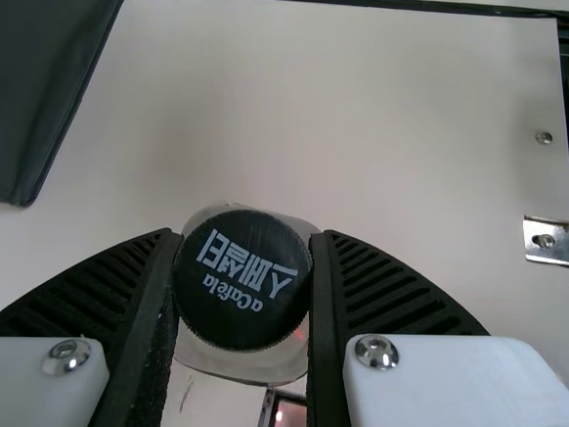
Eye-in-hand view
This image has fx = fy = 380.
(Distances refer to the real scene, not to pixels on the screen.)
Q: distance between the point at (335,257) and the point at (165,173)?
Estimated: 257 millimetres.

Give me the range from the camera to the point at (335,257).
Maybe 110 millimetres.

What distance separates the point at (165,173) from the camera?
Maybe 332 millimetres.

How far from the camera would you say the point at (395,383) is?
I'd say 63 millimetres.

For my depth test, please say which of the point at (101,333) and the point at (283,101) is the farther object.
The point at (283,101) is deeper.

What distance separates the point at (547,333) from the camera?
Roughly 283 millimetres.

What is the distance between the point at (547,333) and the point at (395,383), measured point to point?
Roughly 285 millimetres.

From the viewpoint of this shot, is the point at (254,62) under 700 millimetres away? (yes/no)
yes

